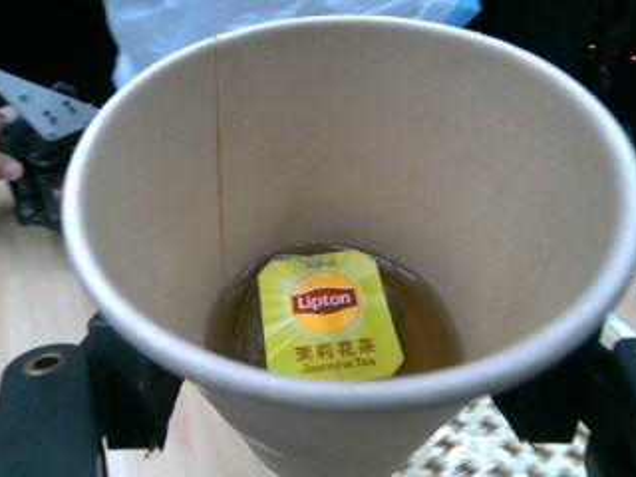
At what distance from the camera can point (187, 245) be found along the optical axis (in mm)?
93

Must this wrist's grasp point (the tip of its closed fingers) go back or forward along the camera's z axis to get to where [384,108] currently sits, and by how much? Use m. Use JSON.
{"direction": "back", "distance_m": 0.019}

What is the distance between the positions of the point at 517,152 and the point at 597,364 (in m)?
0.038

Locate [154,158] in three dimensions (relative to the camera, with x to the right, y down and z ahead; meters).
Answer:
(-0.030, -0.015, 0.077)

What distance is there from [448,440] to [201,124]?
256 mm

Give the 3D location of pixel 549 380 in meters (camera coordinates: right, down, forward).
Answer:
(0.038, 0.023, 0.073)

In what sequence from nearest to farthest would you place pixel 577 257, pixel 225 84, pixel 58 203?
pixel 577 257 < pixel 225 84 < pixel 58 203

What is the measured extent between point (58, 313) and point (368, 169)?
339mm

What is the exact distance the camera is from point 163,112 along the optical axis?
0.252ft

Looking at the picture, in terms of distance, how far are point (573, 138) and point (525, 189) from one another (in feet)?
0.043

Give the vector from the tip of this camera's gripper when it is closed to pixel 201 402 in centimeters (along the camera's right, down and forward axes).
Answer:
(-8.1, 10.7, 18.1)

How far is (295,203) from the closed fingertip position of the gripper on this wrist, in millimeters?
19

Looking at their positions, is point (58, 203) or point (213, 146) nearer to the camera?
point (213, 146)

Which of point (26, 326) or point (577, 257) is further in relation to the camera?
point (26, 326)

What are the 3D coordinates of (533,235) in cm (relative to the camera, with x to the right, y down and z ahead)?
(3.8, -0.1, 7.8)

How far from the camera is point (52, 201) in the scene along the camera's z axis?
0.372m

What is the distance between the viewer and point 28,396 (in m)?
0.056

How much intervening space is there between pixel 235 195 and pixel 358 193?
33 mm

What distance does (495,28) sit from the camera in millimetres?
1669

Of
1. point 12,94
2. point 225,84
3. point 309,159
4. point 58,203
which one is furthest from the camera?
point 58,203

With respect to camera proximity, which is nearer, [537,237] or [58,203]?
[537,237]

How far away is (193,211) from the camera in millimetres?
92

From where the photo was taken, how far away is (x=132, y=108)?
0.231 ft

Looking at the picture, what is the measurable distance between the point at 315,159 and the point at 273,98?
2.1cm

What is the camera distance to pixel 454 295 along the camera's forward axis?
10.5 centimetres

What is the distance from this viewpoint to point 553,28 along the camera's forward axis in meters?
1.551

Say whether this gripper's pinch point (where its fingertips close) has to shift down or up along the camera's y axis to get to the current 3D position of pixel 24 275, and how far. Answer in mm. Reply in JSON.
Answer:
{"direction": "down", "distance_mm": 27}
